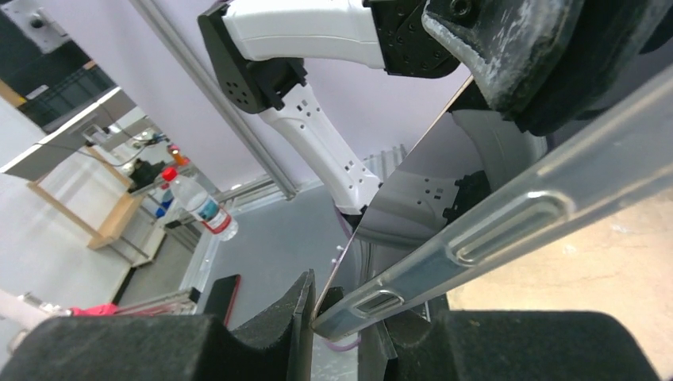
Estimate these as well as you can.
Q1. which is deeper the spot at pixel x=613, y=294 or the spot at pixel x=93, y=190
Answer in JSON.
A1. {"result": "spot at pixel x=93, y=190"}

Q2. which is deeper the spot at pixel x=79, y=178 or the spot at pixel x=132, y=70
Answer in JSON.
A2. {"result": "spot at pixel x=79, y=178"}

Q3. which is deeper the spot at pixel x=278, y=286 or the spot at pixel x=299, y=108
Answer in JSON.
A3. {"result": "spot at pixel x=278, y=286"}

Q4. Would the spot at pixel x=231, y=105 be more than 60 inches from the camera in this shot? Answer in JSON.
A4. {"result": false}

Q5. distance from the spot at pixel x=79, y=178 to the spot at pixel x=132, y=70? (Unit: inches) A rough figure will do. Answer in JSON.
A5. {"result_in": 80}

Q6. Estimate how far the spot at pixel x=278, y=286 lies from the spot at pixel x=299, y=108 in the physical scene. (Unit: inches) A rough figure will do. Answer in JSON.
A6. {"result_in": 15}

